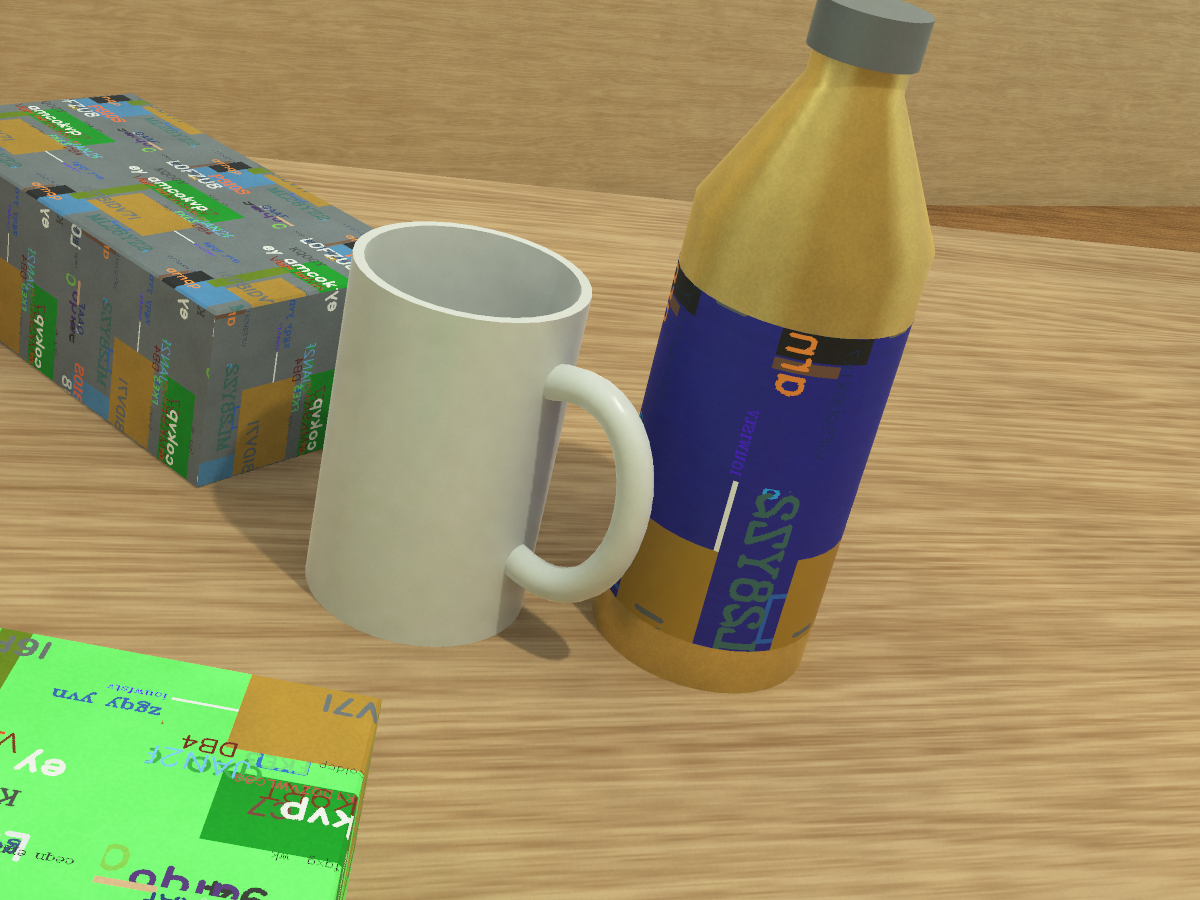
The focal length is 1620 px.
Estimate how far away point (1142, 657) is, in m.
0.535
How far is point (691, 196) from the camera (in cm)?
345.2
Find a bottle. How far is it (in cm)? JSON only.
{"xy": [778, 361], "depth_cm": 41.8}
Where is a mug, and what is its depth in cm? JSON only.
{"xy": [460, 437], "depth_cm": 42.5}
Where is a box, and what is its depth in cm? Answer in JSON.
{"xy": [170, 282], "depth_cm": 48.8}
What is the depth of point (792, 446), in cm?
42.9
